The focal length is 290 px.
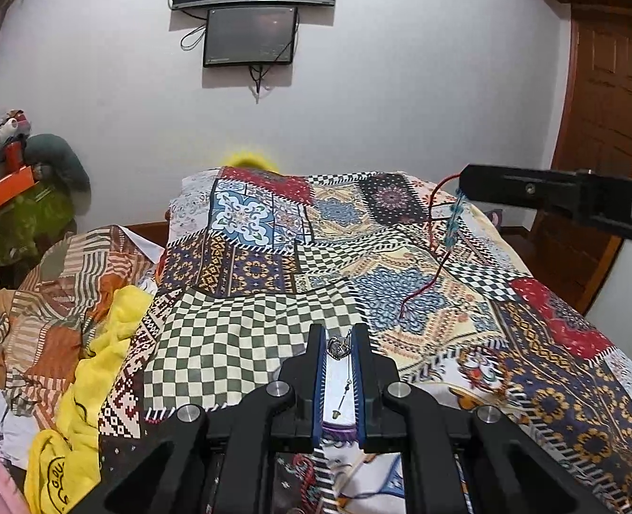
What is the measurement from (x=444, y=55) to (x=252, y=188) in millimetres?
1333

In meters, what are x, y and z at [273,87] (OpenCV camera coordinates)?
(-0.206, -0.772, 1.163)

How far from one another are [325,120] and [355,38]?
45.1 centimetres

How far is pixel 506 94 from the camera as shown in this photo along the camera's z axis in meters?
1.303

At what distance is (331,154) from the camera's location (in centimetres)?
139.1

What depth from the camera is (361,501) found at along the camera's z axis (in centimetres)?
16.2

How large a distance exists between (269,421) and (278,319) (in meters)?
0.283

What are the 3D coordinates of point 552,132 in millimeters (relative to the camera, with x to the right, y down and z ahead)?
(1683, -921, 1437)

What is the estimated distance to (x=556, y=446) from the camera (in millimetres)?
140

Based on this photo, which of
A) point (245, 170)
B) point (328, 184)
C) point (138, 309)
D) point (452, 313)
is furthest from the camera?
point (328, 184)

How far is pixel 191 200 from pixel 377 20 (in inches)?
49.10

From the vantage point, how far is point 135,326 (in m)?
0.375

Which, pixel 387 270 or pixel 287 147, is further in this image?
pixel 287 147

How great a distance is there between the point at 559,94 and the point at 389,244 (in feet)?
6.945

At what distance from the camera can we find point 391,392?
74 mm

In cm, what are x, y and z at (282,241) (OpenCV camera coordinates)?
(-6.3, -2.8, 54.1)

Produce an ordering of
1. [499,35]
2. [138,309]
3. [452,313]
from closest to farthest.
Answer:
1. [452,313]
2. [138,309]
3. [499,35]

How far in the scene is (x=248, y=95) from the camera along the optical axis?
3.812ft

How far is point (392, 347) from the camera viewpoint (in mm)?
312

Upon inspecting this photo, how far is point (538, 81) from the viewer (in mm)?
1255

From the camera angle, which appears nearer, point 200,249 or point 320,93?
point 200,249

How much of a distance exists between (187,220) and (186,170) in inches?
35.89

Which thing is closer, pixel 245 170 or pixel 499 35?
pixel 245 170
